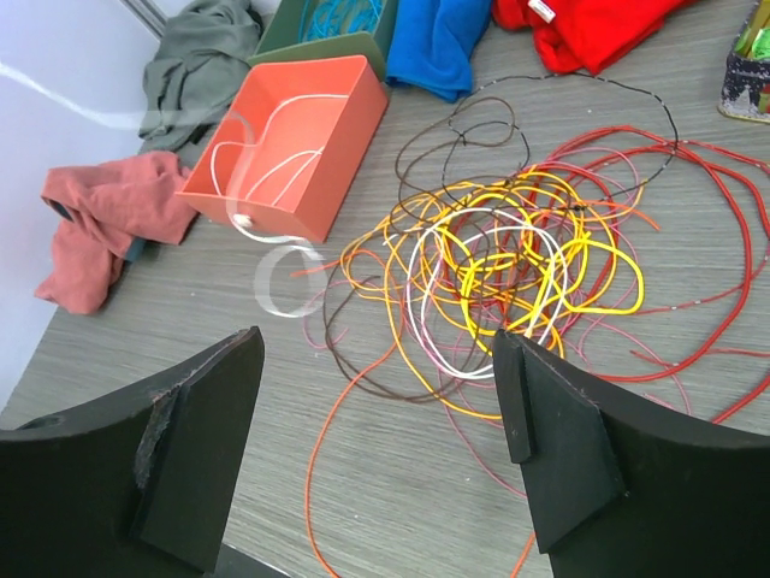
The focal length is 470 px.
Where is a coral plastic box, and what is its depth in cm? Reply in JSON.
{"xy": [284, 153], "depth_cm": 57.7}
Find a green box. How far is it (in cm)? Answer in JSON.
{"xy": [282, 36], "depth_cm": 63.0}
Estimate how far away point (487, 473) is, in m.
0.332
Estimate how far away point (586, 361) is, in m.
0.333
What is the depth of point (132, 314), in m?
0.583
